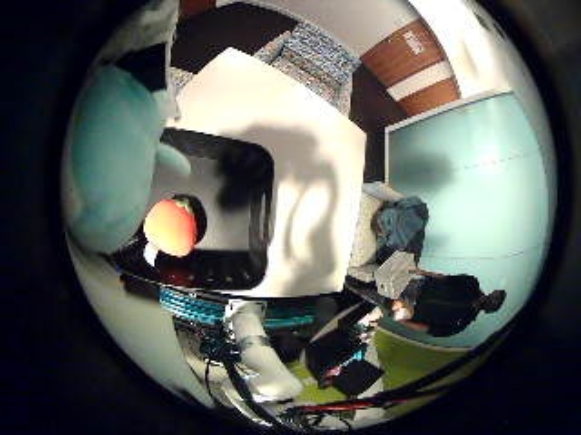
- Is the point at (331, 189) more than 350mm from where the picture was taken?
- yes
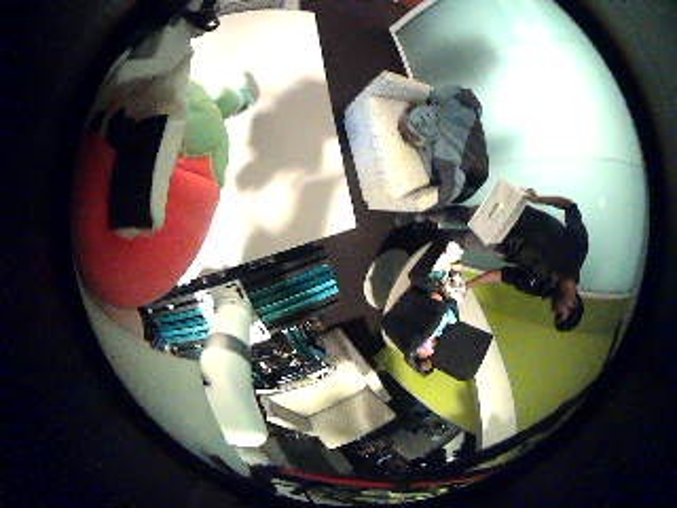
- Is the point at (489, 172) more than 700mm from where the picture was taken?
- yes
